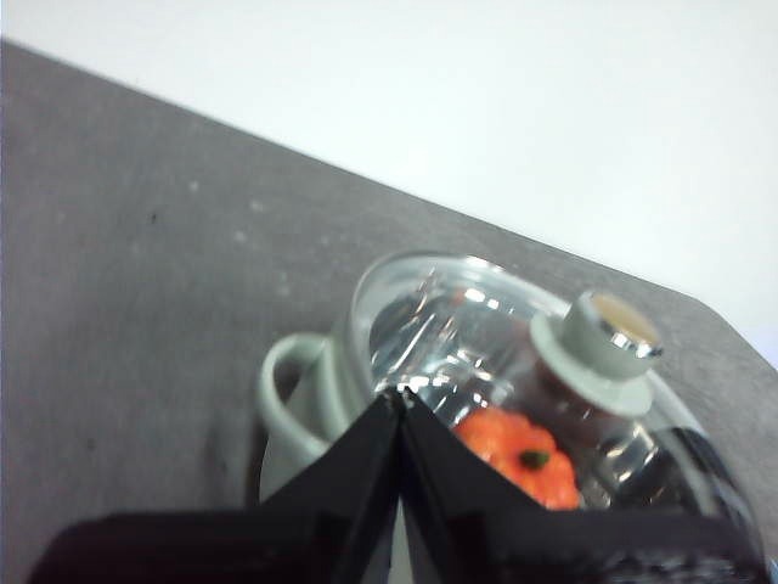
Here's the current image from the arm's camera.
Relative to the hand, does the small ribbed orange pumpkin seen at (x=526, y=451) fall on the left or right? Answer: I'm going with right.
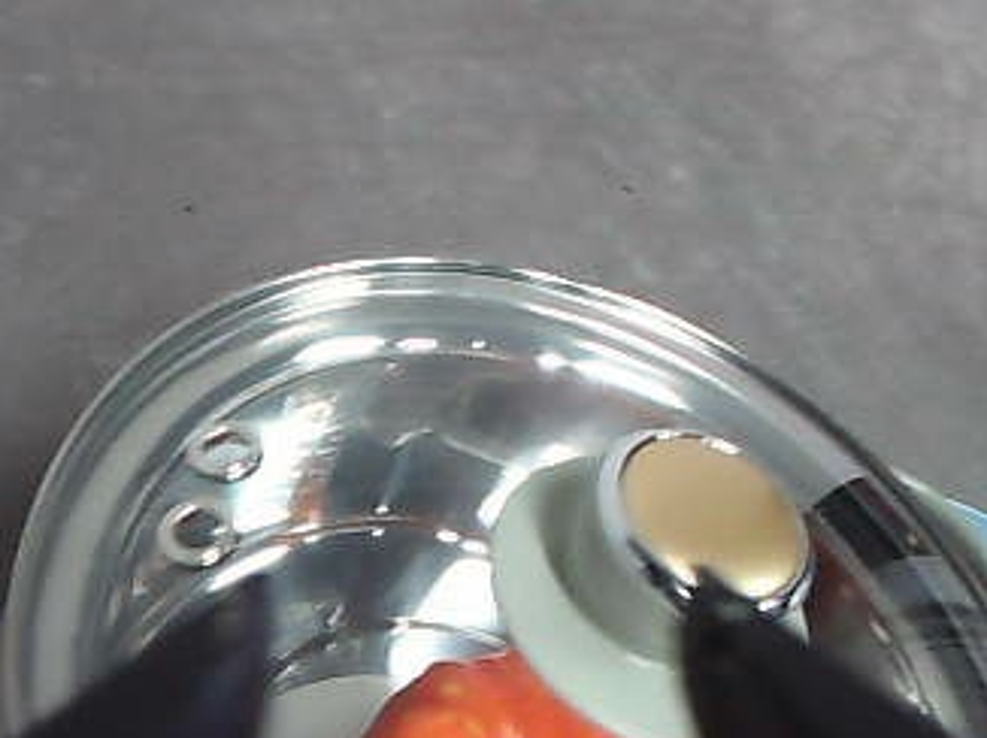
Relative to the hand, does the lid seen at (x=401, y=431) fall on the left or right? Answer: I'm going with left.
